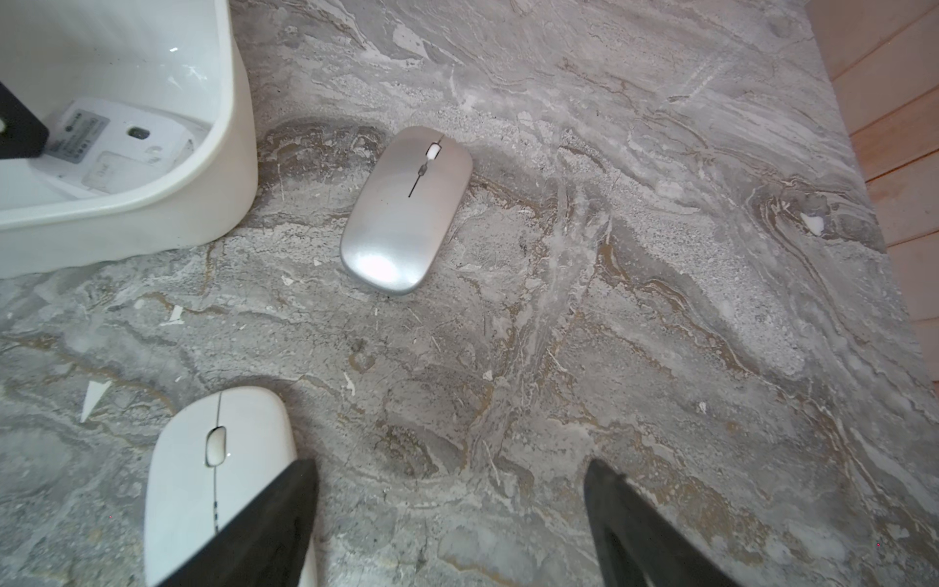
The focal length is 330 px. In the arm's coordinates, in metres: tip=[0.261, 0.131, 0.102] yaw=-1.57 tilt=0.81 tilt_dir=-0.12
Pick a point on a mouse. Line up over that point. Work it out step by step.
Mouse: at (406, 206)
Where the gripper would land: (431, 446)
Error right in the image ~ -0.021 m
Error up in the image ~ 0.125 m
Image right, in the arm's axes = (cos(yaw), sin(yaw)) = (cos(-1.57), sin(-1.57)) = (0.001, -1.000)
Image up, in the arm's axes = (-sin(yaw), cos(yaw)) = (1.000, 0.001)
Move = error right * image right + error up * image up = -0.021 * (0.001, -1.000) + 0.125 * (1.000, 0.001) = (0.125, 0.021) m
Goal = tip + move = (0.261, 0.131) + (0.125, 0.021) = (0.386, 0.152) m
Length of the move = sqrt(0.125**2 + 0.021**2) = 0.127 m
Lined up already (within 0.02 m)? 0.127 >= 0.02, so no
